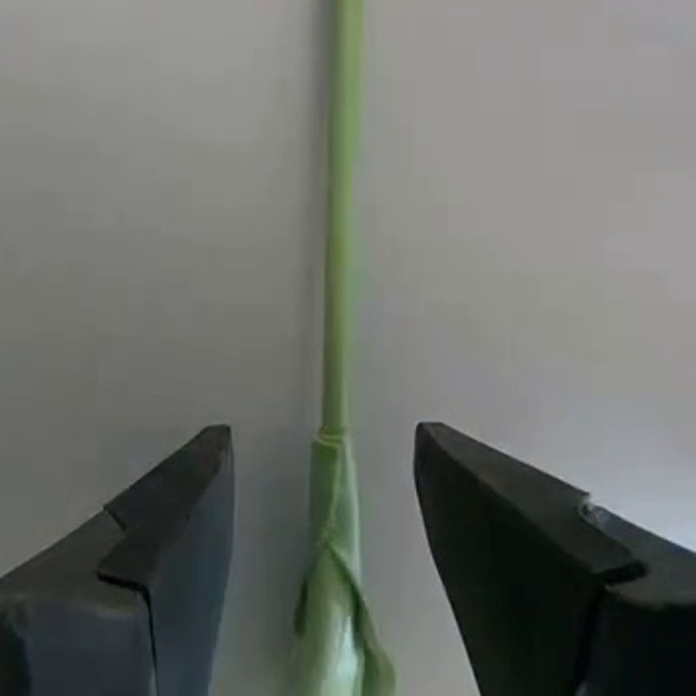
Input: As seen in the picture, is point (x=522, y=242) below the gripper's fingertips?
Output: No
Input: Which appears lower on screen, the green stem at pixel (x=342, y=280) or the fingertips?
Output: The fingertips
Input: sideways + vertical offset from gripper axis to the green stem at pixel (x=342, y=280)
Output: Right by 0.005 m / up by 0.026 m
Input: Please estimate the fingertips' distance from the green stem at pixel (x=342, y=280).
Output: About 0.033 m
